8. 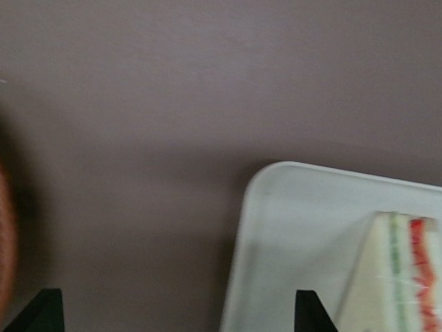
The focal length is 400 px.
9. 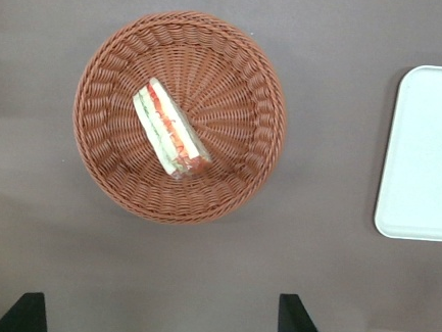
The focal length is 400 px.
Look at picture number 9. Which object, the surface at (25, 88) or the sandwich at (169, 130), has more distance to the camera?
surface at (25, 88)
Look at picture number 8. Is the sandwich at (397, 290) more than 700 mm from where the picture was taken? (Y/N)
N
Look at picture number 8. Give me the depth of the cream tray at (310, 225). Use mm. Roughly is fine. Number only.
334
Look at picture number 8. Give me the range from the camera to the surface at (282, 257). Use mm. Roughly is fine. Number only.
339
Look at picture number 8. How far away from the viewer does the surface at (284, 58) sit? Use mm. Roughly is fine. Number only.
315
